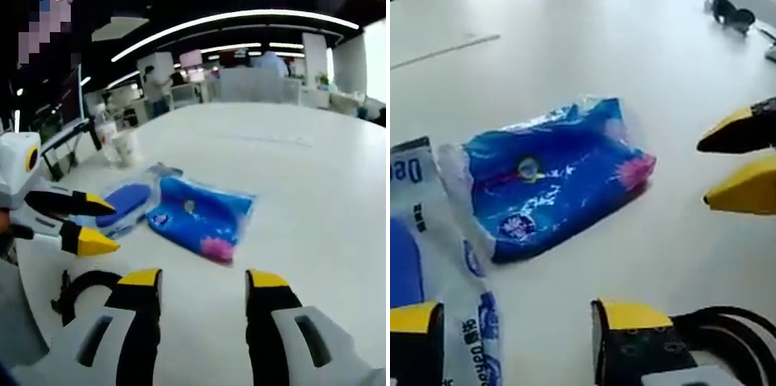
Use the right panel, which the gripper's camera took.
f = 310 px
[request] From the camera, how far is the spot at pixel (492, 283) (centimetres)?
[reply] It's roughly 15.7 centimetres from the lens.
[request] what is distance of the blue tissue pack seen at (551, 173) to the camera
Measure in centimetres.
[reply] 20.3 centimetres from the camera.
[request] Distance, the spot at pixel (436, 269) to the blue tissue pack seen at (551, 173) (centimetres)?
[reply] I get 9.6 centimetres.
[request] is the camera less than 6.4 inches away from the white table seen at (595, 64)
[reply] Nope
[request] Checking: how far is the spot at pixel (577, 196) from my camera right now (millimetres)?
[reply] It's roughly 196 millimetres from the lens.
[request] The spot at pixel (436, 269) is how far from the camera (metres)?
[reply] Its depth is about 0.151 metres.
